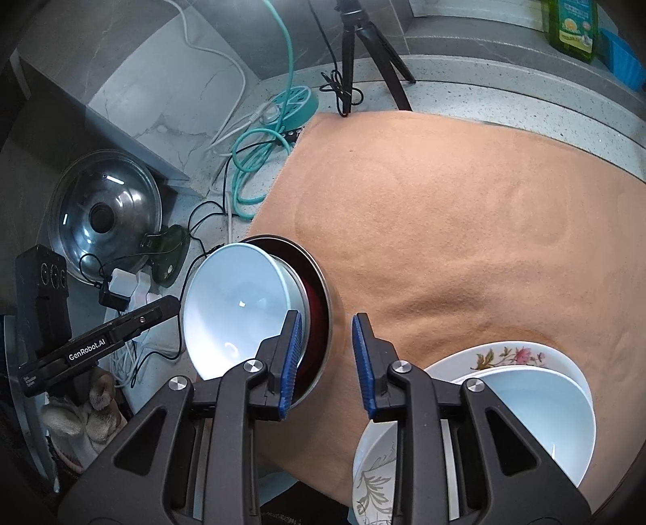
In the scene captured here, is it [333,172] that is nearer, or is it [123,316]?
[123,316]

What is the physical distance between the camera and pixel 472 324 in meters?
0.162

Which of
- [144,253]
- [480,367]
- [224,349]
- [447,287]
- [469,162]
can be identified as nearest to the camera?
[480,367]

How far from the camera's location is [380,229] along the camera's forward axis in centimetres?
22.3

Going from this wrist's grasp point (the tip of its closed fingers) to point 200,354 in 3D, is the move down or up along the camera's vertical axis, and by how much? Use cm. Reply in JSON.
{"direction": "down", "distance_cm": 3.4}

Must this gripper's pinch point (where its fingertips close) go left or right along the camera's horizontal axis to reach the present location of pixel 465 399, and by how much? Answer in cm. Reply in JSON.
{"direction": "right", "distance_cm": 4.3}

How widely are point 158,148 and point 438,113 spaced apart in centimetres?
46.0

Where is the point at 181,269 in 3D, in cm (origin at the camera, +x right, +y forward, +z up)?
(-26.3, 40.6, -2.6)

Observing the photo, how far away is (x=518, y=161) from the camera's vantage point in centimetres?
17.8

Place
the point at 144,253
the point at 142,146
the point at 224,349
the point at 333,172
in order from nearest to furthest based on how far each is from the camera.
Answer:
the point at 224,349
the point at 333,172
the point at 142,146
the point at 144,253

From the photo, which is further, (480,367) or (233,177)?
(233,177)

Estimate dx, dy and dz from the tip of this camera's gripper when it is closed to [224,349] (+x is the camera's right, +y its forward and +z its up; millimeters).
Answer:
(-71, 28, -29)

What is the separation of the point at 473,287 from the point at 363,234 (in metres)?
0.110

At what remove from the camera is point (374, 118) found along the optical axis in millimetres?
275

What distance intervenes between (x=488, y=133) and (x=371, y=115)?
0.489ft

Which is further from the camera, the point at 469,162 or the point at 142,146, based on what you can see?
the point at 142,146

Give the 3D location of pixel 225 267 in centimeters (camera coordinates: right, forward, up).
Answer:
(-6.8, 16.2, -0.8)

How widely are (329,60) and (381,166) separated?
0.953ft

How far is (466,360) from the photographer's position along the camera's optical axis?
0.440ft

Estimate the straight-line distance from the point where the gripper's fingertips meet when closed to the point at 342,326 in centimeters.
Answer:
8.4

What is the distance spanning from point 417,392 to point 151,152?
48.9 cm

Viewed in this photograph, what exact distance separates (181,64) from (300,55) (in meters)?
0.233

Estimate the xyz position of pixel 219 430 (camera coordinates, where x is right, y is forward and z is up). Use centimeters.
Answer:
(-2.5, 4.4, -4.1)

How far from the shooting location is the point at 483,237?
177mm

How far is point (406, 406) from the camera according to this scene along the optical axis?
6.1 cm

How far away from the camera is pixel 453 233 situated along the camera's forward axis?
0.191 m

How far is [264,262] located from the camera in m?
0.153
